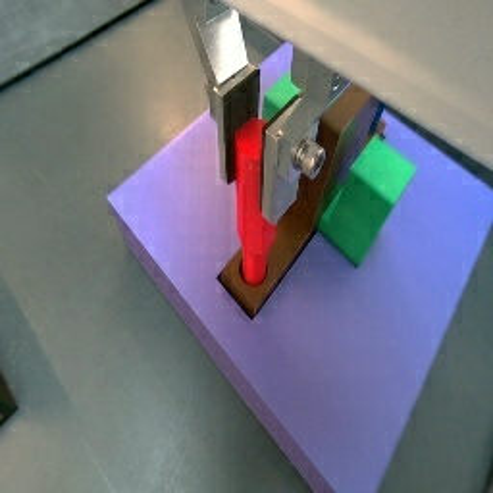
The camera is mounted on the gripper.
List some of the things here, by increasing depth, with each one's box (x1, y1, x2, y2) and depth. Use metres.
1. brown bracket: [218, 87, 377, 318], 0.157 m
2. green block: [318, 137, 416, 266], 0.179 m
3. purple block: [108, 114, 493, 493], 0.189 m
4. green block: [262, 73, 300, 121], 0.205 m

